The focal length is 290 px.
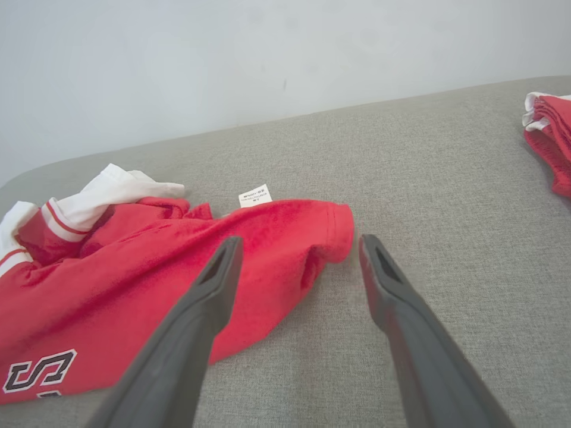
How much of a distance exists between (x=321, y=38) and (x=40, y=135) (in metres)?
0.681

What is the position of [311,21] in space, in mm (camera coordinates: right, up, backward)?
(44, 314, -483)

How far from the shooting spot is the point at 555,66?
452 millimetres

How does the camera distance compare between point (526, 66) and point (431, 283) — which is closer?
point (431, 283)

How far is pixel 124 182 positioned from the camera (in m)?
0.290

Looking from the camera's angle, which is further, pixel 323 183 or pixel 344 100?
pixel 344 100

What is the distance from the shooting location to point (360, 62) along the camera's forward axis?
512mm

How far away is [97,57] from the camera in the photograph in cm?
57.6

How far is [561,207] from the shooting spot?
0.653 ft

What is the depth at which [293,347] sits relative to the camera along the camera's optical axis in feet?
0.616

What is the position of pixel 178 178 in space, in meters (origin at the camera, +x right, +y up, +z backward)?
(-0.129, 0.043, -0.366)

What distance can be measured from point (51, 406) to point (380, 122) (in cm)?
41.5

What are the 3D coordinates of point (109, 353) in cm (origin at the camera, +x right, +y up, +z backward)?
(-12.7, -10.1, -20.9)

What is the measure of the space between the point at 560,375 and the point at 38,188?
0.646 meters

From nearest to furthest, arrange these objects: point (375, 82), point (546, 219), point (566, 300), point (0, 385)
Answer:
1. point (566, 300)
2. point (546, 219)
3. point (0, 385)
4. point (375, 82)

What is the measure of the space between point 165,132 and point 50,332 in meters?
0.523

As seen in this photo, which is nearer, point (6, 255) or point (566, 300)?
point (566, 300)

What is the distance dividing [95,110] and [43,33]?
0.149m

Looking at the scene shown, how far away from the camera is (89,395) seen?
8.22 inches

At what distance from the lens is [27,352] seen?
225 millimetres

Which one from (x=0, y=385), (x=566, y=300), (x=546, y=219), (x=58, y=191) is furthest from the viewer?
(x=58, y=191)

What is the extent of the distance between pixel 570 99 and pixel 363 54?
0.336 m

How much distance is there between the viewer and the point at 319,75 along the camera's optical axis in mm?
538
